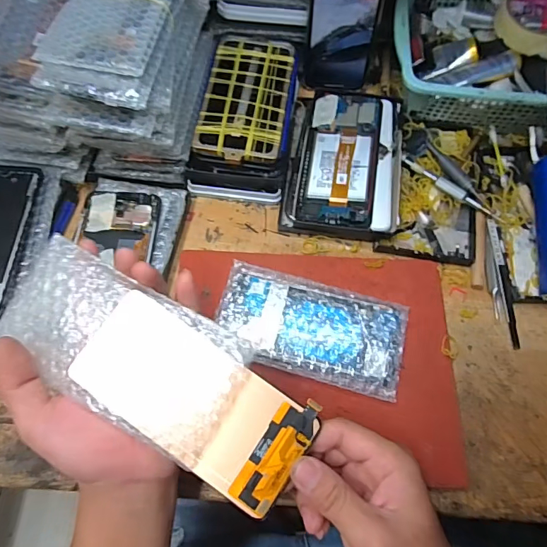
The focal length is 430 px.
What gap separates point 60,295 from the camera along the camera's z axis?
0.952 ft

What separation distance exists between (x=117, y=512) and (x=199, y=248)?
0.775 feet

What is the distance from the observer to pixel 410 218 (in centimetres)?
43.4

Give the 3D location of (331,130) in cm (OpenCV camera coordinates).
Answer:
(6.0, -14.9, 44.5)

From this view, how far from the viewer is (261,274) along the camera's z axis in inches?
15.66

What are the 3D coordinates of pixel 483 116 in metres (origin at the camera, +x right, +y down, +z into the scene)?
(0.224, -0.168, 0.455)

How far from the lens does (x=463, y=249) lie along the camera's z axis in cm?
42.3

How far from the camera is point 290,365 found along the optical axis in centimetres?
36.1

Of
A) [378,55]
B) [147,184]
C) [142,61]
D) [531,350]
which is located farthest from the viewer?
[378,55]

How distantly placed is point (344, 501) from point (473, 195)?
314 millimetres

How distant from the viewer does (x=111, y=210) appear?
16.18 inches

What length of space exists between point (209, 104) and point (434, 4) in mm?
298

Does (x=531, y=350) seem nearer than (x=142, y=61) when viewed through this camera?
No

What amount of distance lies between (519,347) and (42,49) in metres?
0.47

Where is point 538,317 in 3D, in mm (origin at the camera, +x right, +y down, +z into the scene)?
(246, 41, 396)

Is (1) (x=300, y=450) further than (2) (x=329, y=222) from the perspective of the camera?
No

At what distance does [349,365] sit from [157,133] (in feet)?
0.85

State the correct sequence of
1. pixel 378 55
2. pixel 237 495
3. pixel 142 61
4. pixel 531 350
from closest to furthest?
1. pixel 237 495
2. pixel 142 61
3. pixel 531 350
4. pixel 378 55

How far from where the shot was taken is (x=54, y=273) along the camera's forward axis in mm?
296

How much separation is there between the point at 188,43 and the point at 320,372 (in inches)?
12.88

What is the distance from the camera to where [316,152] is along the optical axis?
17.05 inches

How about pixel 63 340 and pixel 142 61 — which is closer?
pixel 63 340

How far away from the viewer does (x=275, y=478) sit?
0.26m
